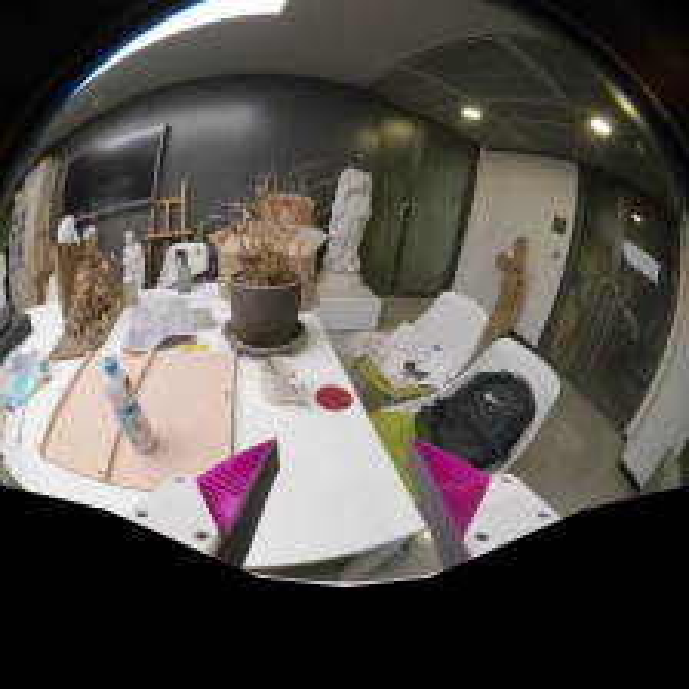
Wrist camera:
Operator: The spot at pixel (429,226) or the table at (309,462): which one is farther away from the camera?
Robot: The spot at pixel (429,226).
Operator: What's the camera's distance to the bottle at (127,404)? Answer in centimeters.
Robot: 33.4 centimeters.
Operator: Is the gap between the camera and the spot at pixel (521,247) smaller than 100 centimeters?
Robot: No.
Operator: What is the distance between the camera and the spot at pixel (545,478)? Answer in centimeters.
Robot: 130.3 centimeters.
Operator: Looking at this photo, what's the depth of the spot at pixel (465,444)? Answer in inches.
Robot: 31.7 inches.
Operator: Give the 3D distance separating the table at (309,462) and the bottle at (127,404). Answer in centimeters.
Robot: 35.8 centimeters.
